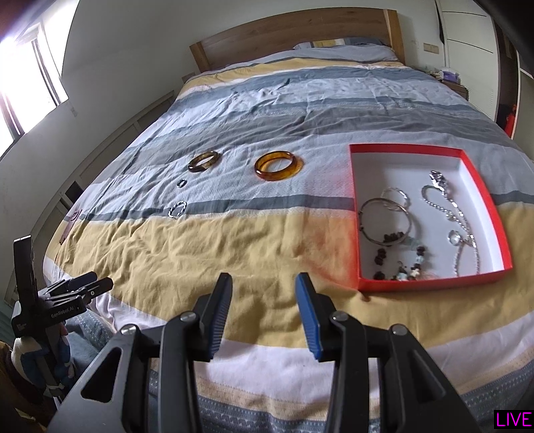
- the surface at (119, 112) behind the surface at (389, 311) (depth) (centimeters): 106.1
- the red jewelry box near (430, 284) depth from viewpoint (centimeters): 13.6
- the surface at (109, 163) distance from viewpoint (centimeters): 122.9
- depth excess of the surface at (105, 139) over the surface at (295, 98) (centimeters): 57.8
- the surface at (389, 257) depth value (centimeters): 19.0
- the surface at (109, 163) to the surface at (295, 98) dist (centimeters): 147.7
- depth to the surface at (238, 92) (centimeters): 87.3
